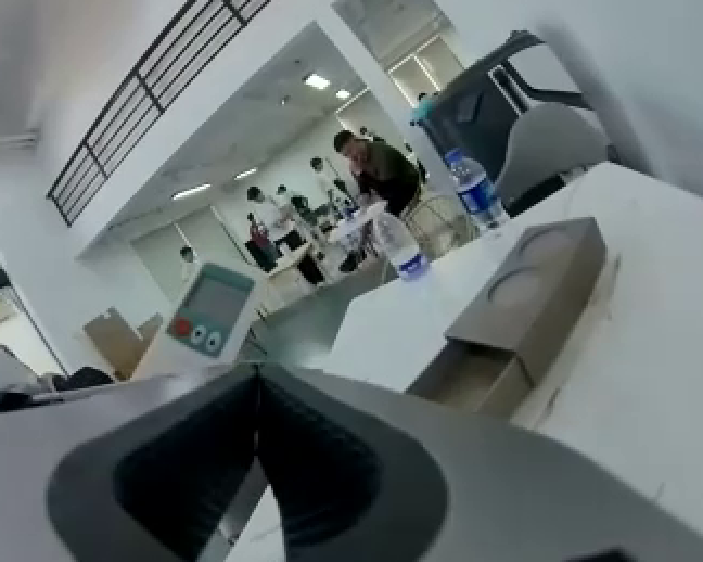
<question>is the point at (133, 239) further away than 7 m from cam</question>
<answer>No</answer>
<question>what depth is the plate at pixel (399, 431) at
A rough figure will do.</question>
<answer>I can't answer that: there isn't a plate in the photo.</answer>
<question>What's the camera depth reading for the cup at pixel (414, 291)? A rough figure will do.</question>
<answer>I can't tell, because I don't see any cup.</answer>
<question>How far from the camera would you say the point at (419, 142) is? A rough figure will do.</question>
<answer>3.0 m, roughly.</answer>
